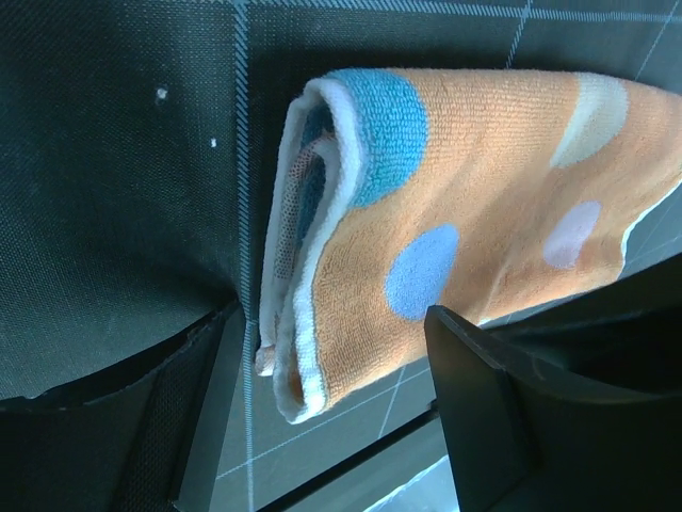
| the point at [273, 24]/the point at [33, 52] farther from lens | The point at [273, 24]. |
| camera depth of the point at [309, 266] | 12.2 centimetres. |
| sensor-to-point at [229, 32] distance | 9.7 centimetres. |
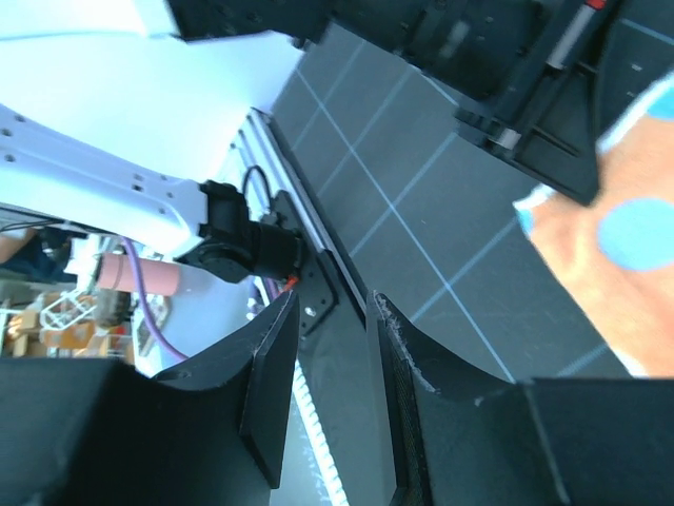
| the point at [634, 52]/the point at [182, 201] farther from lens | The point at [182, 201]. |
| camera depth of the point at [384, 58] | 45.8 centimetres. |
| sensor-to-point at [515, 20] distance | 20.4 centimetres. |
